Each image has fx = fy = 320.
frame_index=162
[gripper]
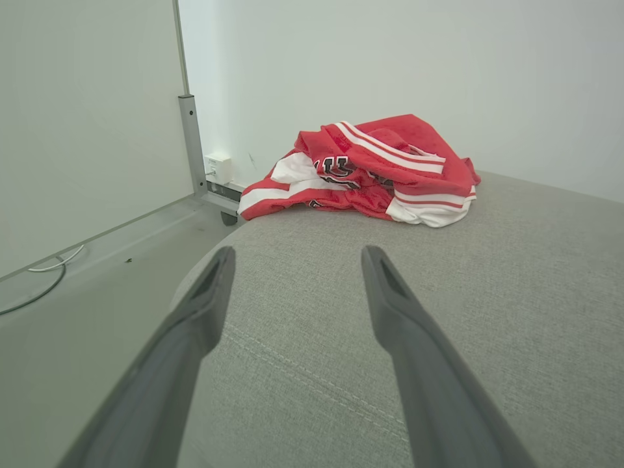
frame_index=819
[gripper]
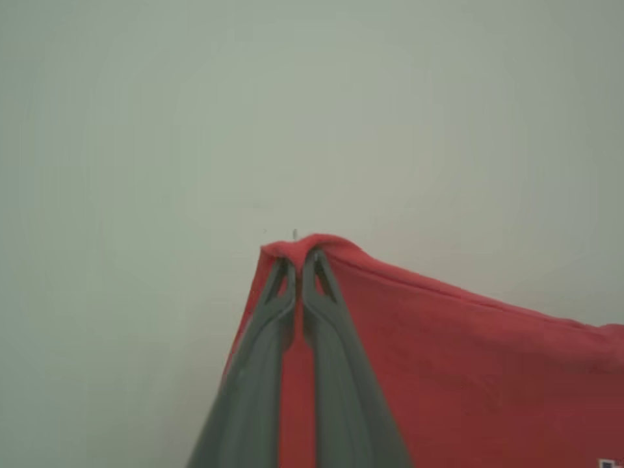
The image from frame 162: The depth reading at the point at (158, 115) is 34.1 inches.
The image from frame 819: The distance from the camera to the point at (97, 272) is 8.3 inches.
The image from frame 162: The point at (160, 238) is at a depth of 38.4 inches.
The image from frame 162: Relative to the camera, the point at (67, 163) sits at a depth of 27.9 inches.
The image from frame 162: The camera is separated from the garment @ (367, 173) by 14.0 inches.
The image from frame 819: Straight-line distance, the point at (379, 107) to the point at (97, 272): 10.0 inches.
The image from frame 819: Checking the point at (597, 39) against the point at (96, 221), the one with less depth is the point at (96, 221).
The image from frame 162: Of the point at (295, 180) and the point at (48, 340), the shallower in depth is the point at (295, 180).
